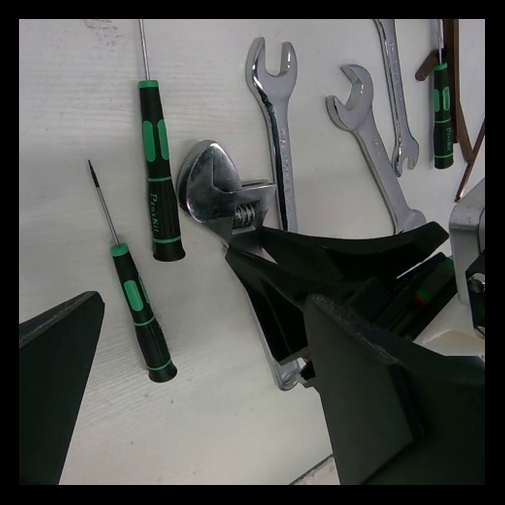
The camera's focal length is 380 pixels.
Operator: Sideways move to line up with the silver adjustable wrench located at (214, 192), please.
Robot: Just about 0.3 cm right.
